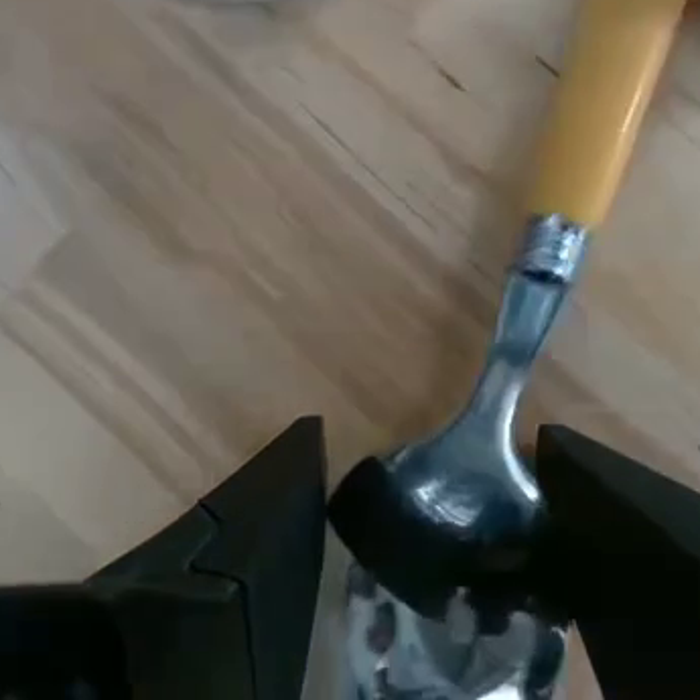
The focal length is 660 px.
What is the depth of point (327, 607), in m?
0.110
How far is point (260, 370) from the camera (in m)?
0.113
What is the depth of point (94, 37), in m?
0.115
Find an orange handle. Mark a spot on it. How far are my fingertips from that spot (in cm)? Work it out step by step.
Where the fingertips would meet: pixel (450, 444), depth ≈ 10.9 cm
Orange handle: pixel (632, 11), depth ≈ 10.7 cm
Forward = object depth − fingertip depth = 10.7 − 10.9 = -0.2 cm
Right of the fingertips ≈ 3.0 cm
Down from the fingertips ≈ -7.1 cm
Total distance = √(forward² + right² + down²) = √((-0.2)² + 3.0² + (-7.1)²) = 7.7 cm
